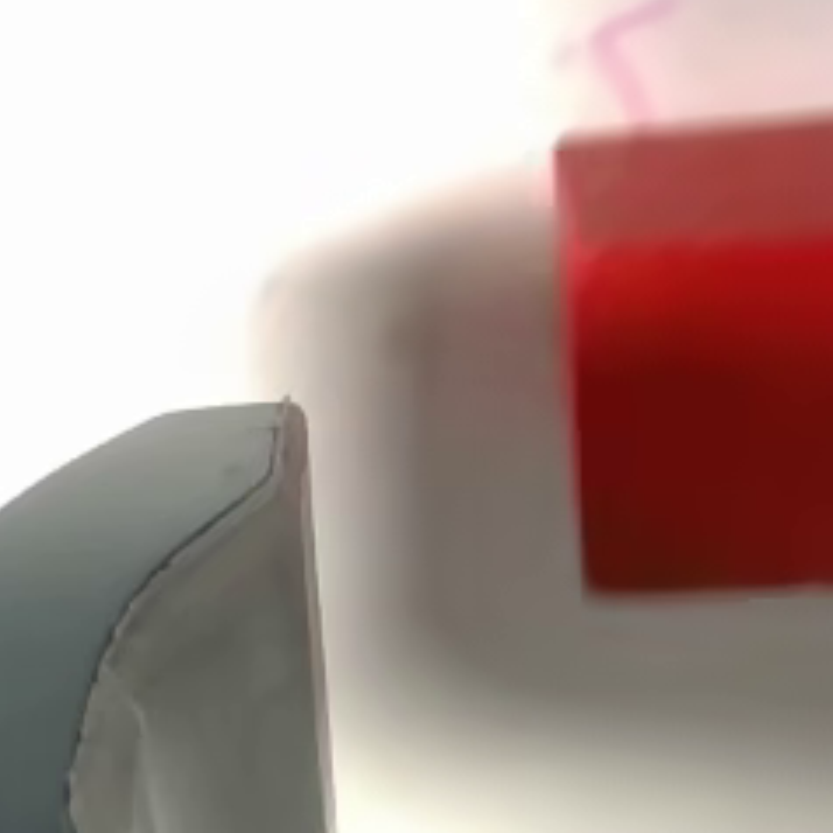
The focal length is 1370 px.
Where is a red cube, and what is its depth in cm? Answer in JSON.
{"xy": [785, 288], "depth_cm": 12.9}
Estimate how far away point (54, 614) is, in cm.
9.1
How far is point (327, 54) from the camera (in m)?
0.159
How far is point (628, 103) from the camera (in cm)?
15.8
